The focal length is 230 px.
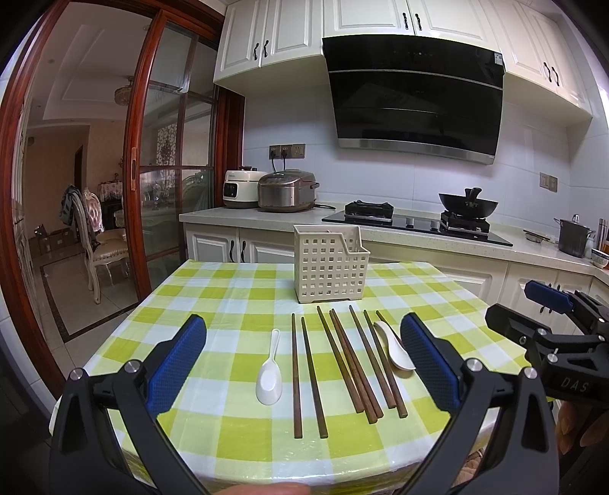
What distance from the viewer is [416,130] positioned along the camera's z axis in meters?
1.00

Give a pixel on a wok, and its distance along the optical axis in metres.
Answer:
(467,204), 0.781 metres

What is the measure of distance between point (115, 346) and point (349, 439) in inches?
14.76

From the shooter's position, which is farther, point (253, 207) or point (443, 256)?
point (253, 207)

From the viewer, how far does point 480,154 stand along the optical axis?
910 mm

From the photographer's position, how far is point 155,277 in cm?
118.6

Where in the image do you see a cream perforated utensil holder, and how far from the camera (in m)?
(330,264), 0.458 m

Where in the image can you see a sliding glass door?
(168, 171)

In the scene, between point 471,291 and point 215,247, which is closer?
point 471,291

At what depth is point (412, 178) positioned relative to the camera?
3.932 ft

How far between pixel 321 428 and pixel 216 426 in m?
0.11

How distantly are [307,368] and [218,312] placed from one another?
8.53 inches

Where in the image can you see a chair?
(99, 244)

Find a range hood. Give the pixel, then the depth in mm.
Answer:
(415, 95), 864 mm

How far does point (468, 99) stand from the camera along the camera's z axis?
74.7 cm

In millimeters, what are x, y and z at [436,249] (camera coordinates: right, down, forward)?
(451, -4, 706)

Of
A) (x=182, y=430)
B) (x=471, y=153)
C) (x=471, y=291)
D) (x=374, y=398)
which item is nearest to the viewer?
(x=182, y=430)

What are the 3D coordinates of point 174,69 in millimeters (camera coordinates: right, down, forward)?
(-788, -1100, 943)

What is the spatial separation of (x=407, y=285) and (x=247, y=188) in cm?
101.3

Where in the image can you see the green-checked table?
(213, 305)

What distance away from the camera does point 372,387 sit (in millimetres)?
257

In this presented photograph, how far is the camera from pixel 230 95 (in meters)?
1.40

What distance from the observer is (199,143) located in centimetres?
136.0
